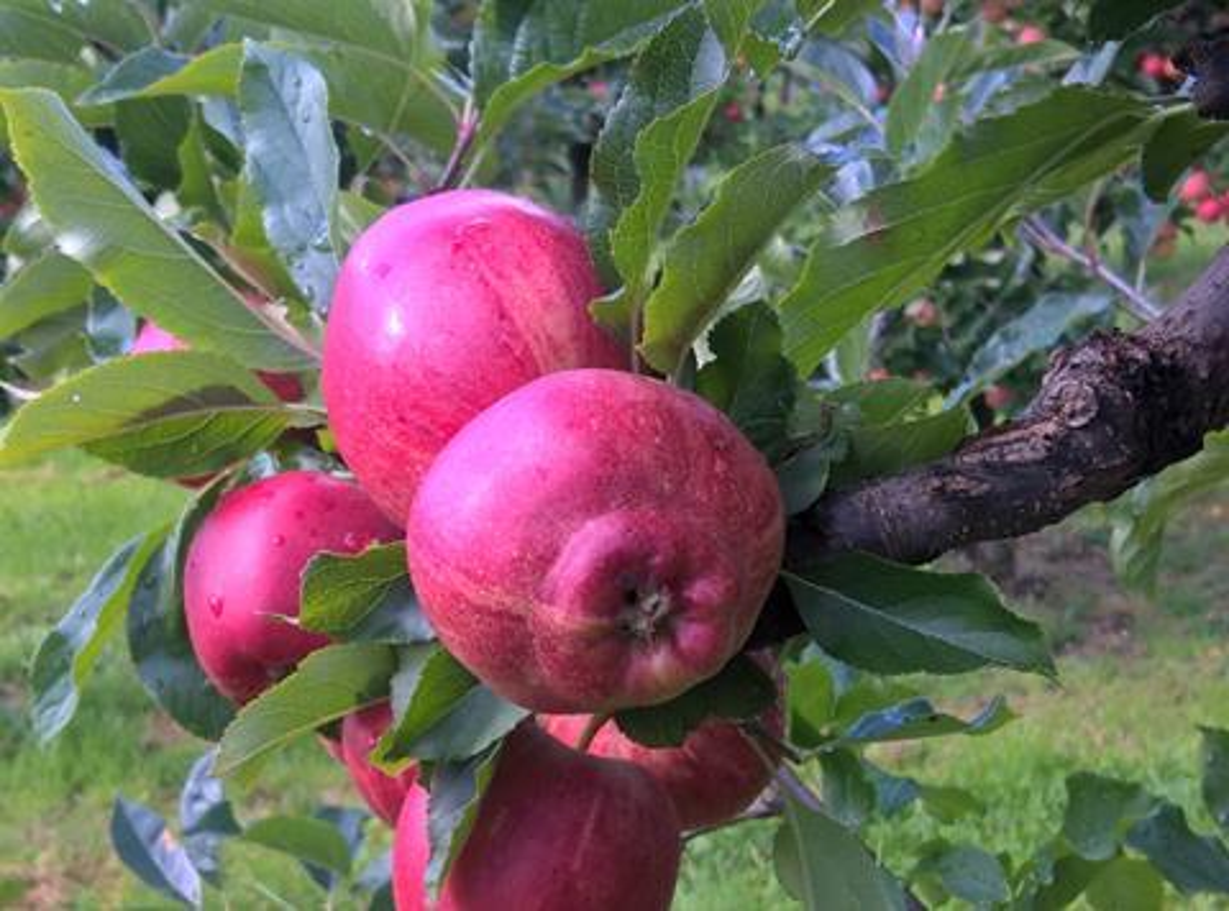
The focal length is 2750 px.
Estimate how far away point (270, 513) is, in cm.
61.8
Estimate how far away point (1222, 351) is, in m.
0.518
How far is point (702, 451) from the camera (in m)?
0.494
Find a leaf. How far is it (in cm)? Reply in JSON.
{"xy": [953, 208], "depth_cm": 56.0}
